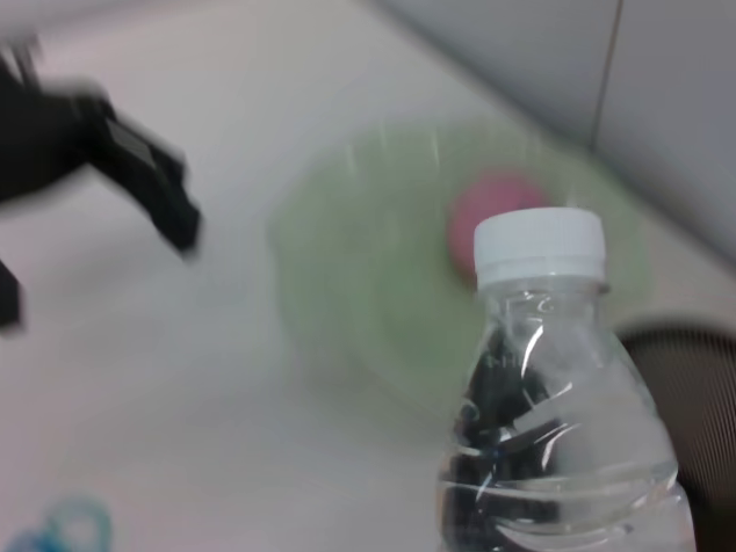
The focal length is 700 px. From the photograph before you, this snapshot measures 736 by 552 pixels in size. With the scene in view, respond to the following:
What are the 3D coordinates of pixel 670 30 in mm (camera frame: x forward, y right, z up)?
(447, 191, 156)

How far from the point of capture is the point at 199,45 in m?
0.702

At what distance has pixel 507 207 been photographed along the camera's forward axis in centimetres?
42.2

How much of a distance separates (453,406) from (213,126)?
343 mm

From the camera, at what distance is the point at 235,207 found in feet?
1.731

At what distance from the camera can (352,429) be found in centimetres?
38.7

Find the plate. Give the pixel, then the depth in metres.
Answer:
(369, 275), 0.463 metres

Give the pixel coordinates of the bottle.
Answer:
[555,392]

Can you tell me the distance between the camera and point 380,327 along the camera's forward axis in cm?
43.4

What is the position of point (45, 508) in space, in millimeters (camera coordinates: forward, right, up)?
(362, -164, -118)

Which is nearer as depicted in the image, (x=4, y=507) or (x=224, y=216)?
(x=4, y=507)

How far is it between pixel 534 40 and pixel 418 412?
0.328m

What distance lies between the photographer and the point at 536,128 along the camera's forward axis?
598 millimetres

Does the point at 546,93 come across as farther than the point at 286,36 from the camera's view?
No

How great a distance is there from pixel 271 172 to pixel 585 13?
0.851 feet

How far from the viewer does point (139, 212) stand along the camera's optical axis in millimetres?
529

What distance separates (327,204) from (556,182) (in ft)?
0.494

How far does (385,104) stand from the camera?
24.27 inches
